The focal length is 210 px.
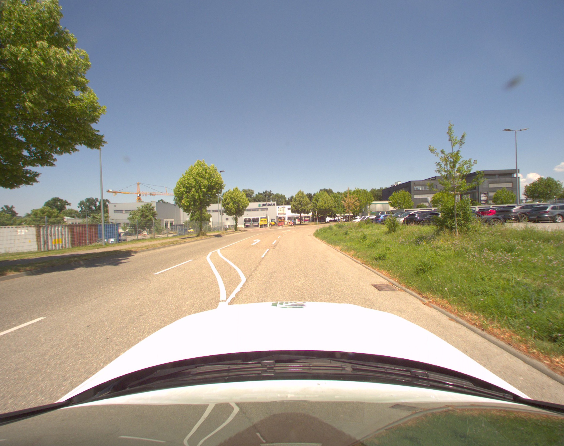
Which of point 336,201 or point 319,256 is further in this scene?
point 336,201

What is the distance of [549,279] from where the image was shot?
4.16 m

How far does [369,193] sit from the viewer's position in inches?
2158

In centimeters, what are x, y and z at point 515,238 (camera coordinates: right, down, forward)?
(732, 53, 673)

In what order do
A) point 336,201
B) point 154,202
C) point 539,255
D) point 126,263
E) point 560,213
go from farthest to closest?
point 154,202 → point 336,201 → point 560,213 → point 126,263 → point 539,255

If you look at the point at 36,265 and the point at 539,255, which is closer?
the point at 539,255

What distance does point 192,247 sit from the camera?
13.7 meters

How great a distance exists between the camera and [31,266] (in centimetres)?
685

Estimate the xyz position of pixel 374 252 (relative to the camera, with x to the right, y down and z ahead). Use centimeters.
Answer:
(370, 127, 881)

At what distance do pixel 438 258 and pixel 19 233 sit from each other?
26.3m

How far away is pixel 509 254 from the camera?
555 cm

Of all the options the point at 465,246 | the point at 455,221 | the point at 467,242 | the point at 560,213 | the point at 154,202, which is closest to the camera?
the point at 465,246

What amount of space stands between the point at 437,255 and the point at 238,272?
5.88 metres

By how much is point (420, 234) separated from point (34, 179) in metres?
15.8

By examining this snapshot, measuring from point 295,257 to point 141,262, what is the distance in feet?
20.4

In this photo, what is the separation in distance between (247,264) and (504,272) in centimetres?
696

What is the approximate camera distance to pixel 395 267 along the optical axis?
6.16m

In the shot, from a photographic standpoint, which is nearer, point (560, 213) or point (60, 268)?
point (60, 268)

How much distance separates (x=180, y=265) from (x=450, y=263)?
28.9ft

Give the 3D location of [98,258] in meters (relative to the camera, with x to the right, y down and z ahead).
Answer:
(-7.86, 1.52, 8.83)

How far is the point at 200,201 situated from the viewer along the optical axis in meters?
21.3

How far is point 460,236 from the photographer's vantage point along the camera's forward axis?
28.4ft

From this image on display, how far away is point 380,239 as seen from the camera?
453 inches
